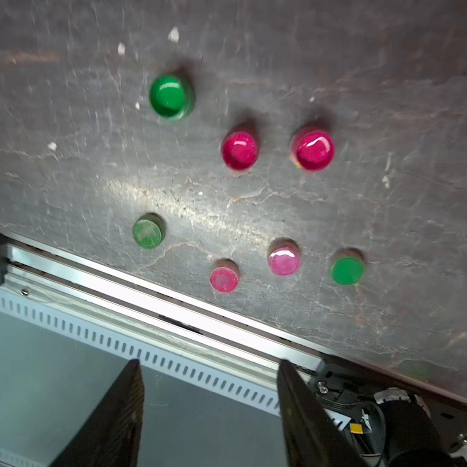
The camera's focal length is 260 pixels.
Only counting the approach direction, the green cap is forward of the fingertip plane by 19 centimeters.
Compared with the jaws, the green cap is off to the left.
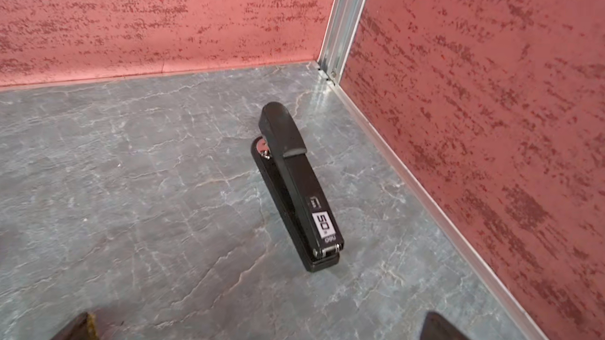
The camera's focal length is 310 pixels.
Only counting the approach direction, the stapler is forward of the fingertip plane by 16 centimeters.
Compared with the jaws, the stapler is off to the right.
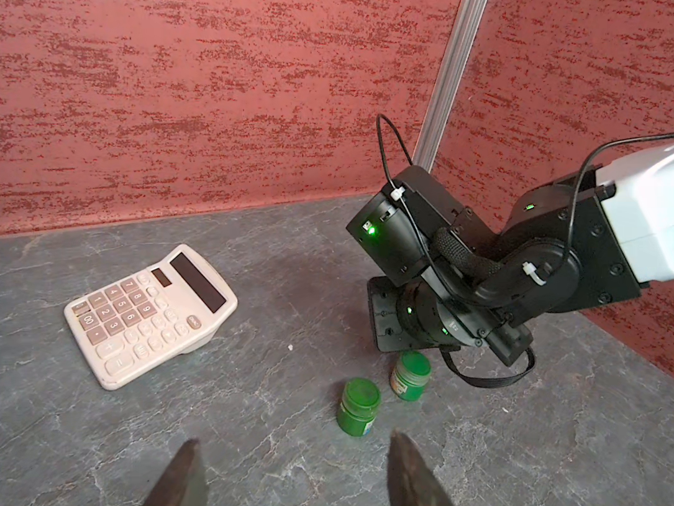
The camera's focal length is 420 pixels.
Only counting the approach direction, the small green jar seen at (411, 373) is forward of the fingertip plane by 24 centimeters.
Compared with the jaws, the small green jar seen at (411, 373) is off to the right.
